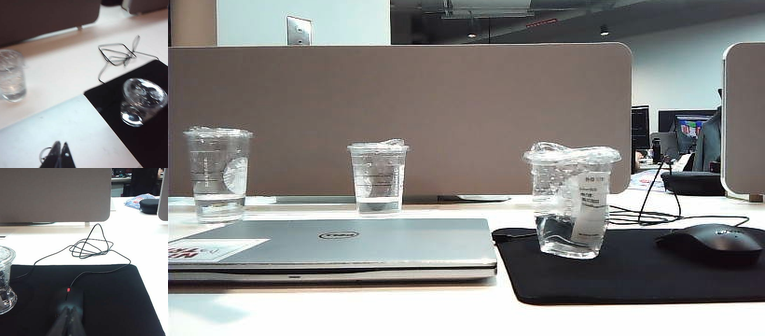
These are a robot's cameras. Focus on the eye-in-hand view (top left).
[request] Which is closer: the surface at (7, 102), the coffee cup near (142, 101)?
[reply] It's the coffee cup near (142, 101).
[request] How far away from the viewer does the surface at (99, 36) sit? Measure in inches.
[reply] Estimated at 29.5 inches.
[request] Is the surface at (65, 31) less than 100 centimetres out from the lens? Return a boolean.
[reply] True
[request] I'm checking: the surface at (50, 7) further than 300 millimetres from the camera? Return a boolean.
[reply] True
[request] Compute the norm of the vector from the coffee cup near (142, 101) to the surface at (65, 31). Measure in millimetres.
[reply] About 533 millimetres.
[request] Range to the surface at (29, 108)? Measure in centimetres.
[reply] I'd estimate 44.1 centimetres.
